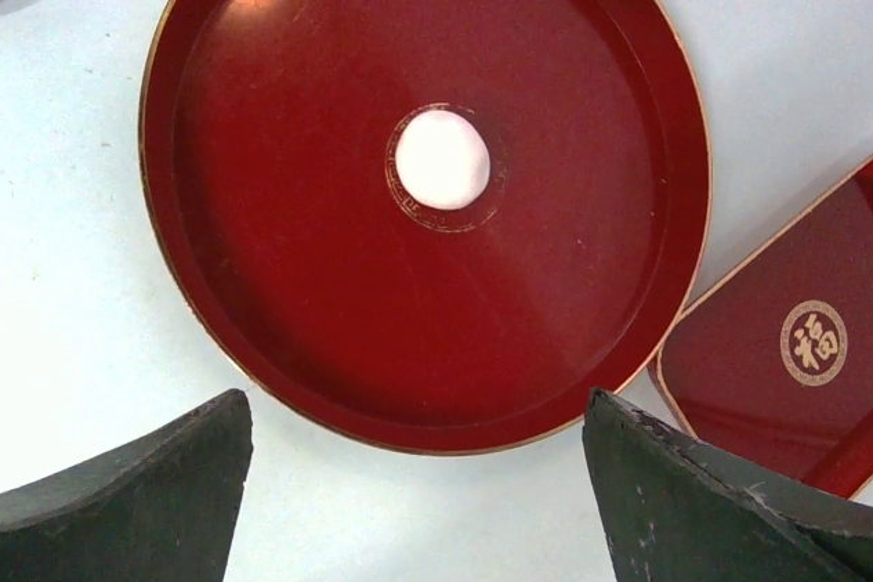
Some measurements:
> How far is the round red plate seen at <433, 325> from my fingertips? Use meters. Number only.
0.171
